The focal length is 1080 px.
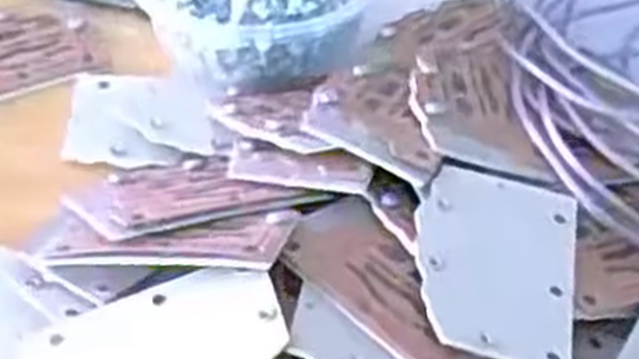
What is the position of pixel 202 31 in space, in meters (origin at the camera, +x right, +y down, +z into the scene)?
(-0.049, -0.061, 0.449)

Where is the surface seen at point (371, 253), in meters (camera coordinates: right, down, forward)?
(0.018, 0.026, 0.370)

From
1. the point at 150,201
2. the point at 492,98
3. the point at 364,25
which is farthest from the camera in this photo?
the point at 364,25

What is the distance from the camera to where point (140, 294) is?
36.0cm

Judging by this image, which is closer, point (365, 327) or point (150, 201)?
point (365, 327)

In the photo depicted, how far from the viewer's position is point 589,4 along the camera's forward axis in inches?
20.57

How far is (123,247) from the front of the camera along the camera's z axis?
1.172 ft

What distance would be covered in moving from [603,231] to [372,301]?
0.333 feet

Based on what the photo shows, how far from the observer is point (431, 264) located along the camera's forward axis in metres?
0.359

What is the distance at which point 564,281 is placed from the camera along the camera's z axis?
0.365m

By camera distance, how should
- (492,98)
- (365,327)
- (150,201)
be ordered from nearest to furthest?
1. (365,327)
2. (150,201)
3. (492,98)

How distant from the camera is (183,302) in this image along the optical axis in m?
0.350

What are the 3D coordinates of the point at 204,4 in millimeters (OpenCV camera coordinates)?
(-47, -72, 450)

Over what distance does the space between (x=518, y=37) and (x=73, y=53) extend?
0.197 metres

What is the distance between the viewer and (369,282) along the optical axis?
1.173 feet

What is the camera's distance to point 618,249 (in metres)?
0.396

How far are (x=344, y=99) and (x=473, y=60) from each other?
0.071 meters

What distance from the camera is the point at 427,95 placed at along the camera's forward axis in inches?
16.58

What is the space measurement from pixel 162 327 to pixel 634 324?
6.40 inches

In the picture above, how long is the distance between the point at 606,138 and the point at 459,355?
13.0 cm

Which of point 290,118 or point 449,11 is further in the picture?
point 449,11

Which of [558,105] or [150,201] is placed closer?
[150,201]
